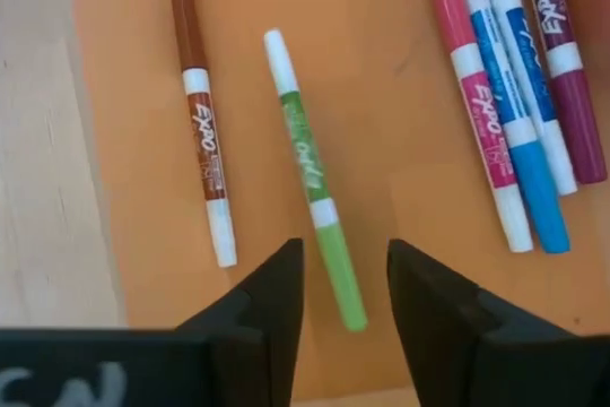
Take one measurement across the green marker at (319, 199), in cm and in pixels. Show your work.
Physical size ~ 13.8 cm
Opposite edges: (271, 30), (357, 330)
Size in pixels = sqrt((357 - 271)**2 + (330 - 30)**2) = 312 px
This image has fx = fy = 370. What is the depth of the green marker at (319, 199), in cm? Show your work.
Depth = focal length * physical size / size in pixels = 370 * 13.8 / 312 = 16.4 cm
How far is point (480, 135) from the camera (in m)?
0.153
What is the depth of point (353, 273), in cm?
16.0
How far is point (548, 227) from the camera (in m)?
0.146
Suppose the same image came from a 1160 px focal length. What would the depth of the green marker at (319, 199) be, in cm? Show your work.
Depth = focal length * physical size / size in pixels = 1160 * 13.8 / 312 = 51.3 cm
